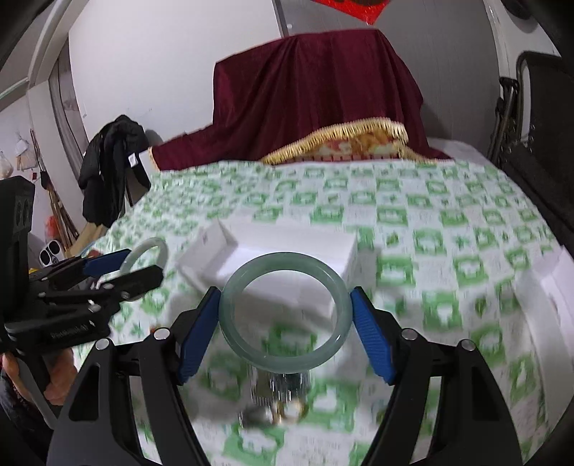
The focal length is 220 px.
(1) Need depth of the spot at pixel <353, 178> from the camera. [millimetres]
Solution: Close to 381 mm.
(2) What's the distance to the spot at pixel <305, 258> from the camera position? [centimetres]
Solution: 13.2 cm, roughly.
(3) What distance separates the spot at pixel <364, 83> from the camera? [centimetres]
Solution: About 33.8 cm from the camera.
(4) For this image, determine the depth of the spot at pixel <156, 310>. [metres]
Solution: I'd estimate 0.231 m.
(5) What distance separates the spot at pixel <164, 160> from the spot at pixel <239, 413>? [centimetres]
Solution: About 66.1 cm, straight-line.
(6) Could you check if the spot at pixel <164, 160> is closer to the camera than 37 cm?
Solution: No.
